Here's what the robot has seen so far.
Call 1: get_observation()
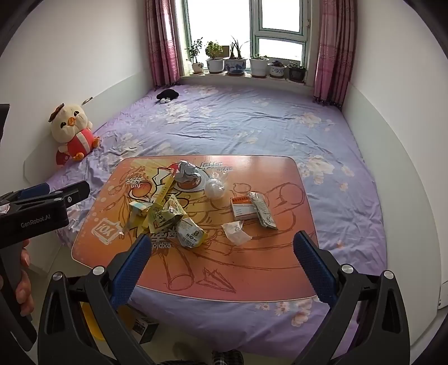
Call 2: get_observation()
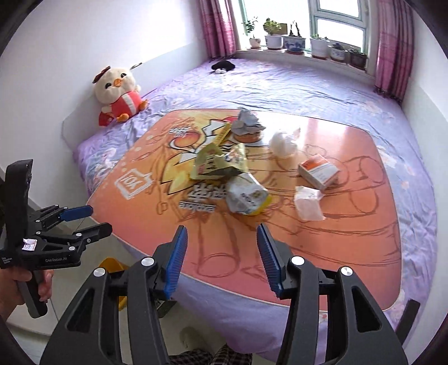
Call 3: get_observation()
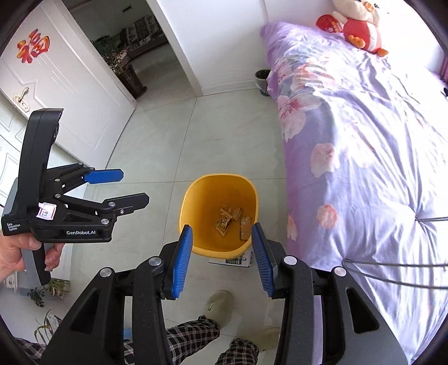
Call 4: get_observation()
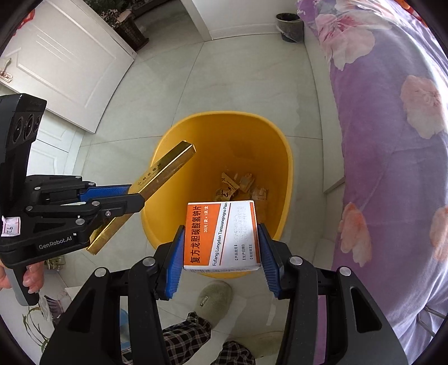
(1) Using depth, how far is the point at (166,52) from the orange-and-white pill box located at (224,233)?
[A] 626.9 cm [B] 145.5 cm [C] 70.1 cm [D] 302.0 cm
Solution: B
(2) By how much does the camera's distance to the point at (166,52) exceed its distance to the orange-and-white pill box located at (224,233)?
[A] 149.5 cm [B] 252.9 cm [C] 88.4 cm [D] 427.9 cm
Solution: C
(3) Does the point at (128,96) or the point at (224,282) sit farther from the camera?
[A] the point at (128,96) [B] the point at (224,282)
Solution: A
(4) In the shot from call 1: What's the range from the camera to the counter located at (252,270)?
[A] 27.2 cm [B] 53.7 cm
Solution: A
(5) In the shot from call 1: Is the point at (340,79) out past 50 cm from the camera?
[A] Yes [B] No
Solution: A
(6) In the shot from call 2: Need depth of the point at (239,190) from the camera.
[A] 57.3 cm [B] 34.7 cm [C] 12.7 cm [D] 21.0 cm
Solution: D
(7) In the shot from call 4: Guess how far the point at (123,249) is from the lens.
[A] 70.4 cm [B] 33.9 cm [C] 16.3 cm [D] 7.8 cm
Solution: A
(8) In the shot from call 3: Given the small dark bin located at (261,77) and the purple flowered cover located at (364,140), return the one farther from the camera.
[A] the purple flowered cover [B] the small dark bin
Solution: B
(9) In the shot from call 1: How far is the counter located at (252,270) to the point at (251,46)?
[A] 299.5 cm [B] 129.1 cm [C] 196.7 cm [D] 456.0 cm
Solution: C
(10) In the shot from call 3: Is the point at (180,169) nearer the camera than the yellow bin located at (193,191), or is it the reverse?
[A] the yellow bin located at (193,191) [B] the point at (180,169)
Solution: A
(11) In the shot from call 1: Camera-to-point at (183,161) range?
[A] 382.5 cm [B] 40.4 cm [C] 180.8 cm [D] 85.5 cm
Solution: B
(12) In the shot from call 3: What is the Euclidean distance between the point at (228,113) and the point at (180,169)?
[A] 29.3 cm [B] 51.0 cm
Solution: B
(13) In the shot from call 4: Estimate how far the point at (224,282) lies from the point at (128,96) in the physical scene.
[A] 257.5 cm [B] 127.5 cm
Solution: B
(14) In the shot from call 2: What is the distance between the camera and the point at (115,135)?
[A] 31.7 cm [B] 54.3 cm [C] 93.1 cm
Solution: C
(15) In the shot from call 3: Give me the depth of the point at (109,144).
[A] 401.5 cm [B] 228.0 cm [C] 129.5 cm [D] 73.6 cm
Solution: C
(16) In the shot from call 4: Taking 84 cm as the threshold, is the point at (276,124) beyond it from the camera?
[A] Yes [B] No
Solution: B
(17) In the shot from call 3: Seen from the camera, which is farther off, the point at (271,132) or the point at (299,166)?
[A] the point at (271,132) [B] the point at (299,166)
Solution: A
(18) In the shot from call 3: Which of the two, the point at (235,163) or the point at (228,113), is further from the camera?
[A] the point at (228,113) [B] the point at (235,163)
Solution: A
